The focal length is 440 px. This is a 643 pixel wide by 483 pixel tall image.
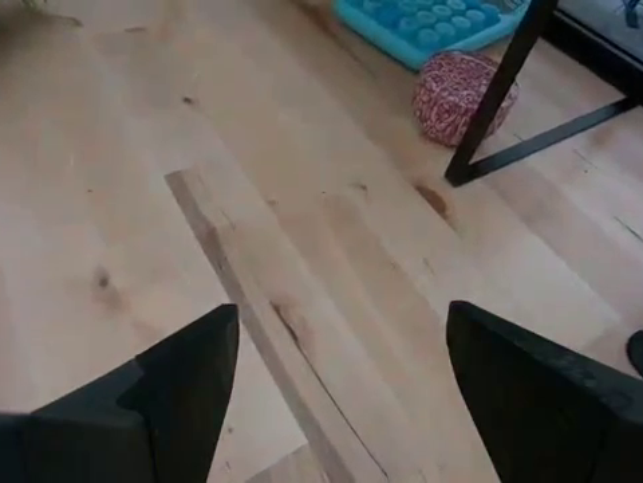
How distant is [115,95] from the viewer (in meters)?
0.284

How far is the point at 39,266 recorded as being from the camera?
20.7 cm

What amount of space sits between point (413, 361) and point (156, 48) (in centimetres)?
28.5

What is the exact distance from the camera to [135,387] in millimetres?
62

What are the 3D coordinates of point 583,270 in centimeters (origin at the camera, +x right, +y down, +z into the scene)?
(14.8, 1.6, 25.1)

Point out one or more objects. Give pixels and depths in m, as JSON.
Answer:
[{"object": "black shelf leg", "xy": [496, 99], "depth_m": 0.225}]

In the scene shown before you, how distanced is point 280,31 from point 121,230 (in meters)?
0.221

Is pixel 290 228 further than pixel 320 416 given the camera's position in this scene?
Yes

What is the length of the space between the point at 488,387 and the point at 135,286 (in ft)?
0.567

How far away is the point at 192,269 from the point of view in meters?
0.218

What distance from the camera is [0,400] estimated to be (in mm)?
171

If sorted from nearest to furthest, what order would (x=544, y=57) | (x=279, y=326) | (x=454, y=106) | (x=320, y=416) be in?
(x=320, y=416)
(x=279, y=326)
(x=454, y=106)
(x=544, y=57)

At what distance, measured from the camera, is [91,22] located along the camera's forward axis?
0.329 meters

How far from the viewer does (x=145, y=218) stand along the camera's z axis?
232 mm

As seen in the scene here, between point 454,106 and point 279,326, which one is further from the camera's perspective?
point 454,106

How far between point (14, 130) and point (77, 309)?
0.136 meters

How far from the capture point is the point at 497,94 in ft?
0.731

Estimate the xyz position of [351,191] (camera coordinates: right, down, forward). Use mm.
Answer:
(18, -30, 262)
